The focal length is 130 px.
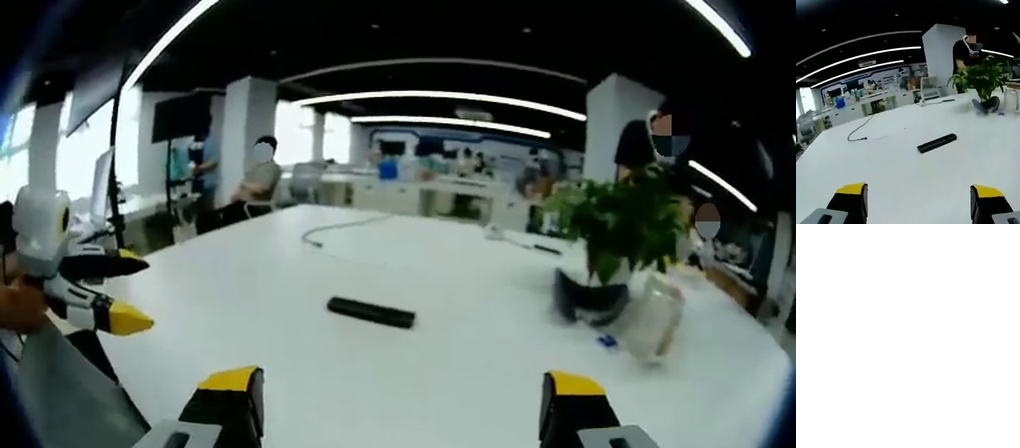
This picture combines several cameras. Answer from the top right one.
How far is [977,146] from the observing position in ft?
1.169

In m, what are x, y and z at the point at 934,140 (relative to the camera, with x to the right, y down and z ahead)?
(0.096, 0.103, 0.440)

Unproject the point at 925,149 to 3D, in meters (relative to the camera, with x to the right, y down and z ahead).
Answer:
(0.057, 0.124, 0.407)

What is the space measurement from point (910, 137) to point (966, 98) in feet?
2.610

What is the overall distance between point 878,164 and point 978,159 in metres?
0.311

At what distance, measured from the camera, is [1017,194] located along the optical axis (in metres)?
0.142

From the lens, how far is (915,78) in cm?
299.0

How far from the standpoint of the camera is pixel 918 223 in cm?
16.7

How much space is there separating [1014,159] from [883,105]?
316.3 cm

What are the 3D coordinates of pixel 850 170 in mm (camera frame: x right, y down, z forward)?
(-207, 197, 378)

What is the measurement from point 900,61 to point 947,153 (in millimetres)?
4586

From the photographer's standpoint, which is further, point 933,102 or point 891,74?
point 891,74

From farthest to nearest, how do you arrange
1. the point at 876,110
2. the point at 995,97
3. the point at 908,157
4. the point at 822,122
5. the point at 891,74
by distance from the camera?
the point at 891,74, the point at 876,110, the point at 822,122, the point at 995,97, the point at 908,157

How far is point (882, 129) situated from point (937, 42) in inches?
112.51

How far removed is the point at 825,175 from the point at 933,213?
1.310 ft

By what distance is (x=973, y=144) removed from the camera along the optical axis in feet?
1.222

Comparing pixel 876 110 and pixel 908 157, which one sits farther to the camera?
pixel 876 110

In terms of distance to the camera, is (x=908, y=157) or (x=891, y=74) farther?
(x=891, y=74)

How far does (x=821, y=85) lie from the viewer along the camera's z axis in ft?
12.481

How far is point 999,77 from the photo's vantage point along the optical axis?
1.932ft

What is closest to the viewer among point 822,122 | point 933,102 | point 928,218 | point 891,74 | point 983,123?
point 928,218

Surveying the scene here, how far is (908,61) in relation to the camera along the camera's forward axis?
4.551m

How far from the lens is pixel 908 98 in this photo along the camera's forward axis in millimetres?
2806
